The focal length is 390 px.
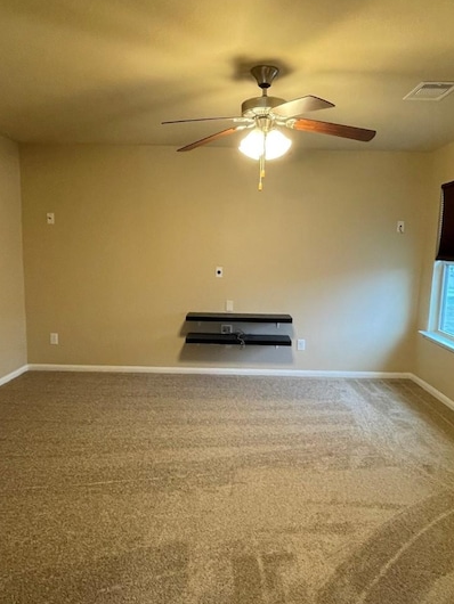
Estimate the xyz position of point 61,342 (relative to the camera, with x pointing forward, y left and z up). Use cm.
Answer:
(435, 183, -45)

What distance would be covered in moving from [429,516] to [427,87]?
253 centimetres

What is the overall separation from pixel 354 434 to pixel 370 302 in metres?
1.70

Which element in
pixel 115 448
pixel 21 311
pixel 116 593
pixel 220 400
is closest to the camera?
pixel 116 593

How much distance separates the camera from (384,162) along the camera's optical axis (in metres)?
3.98

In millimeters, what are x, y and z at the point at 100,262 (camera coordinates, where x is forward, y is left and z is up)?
(4212, 1353, 428)

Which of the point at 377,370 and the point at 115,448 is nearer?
the point at 115,448

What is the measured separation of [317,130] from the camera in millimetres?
2234

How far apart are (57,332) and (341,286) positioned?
125 inches

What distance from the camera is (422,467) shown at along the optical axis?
2505 mm

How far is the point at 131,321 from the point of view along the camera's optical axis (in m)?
4.28

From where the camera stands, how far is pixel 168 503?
2143 mm

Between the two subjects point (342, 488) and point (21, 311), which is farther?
point (21, 311)

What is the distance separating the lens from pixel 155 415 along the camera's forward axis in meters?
3.24

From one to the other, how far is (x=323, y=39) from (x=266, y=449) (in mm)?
2486

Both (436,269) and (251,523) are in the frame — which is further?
(436,269)

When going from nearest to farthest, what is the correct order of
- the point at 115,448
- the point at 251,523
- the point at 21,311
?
the point at 251,523 < the point at 115,448 < the point at 21,311

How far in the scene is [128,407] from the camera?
3400 millimetres

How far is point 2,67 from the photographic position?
230 cm

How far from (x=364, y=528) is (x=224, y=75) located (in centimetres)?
263

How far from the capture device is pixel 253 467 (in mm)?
2494

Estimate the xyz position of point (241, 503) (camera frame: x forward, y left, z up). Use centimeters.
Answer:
(215, -8, -111)

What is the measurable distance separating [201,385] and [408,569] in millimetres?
2488
